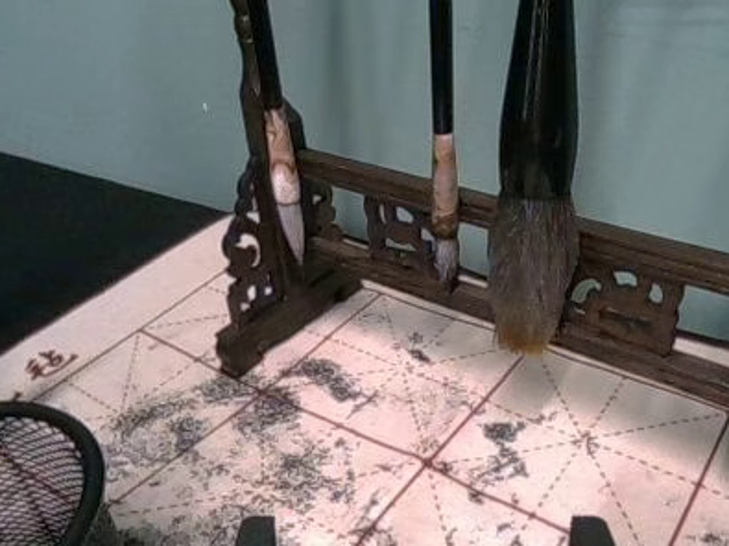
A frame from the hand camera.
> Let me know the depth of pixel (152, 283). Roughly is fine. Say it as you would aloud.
Four hundred fifty-seven millimetres.
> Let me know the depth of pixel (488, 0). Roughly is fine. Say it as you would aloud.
Three hundred sixty millimetres.
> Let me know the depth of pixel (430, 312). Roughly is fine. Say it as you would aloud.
Four hundred five millimetres.
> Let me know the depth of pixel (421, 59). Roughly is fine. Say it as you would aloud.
Three hundred ninety-seven millimetres.
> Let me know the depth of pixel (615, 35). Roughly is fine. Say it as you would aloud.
Three hundred thirty-four millimetres.
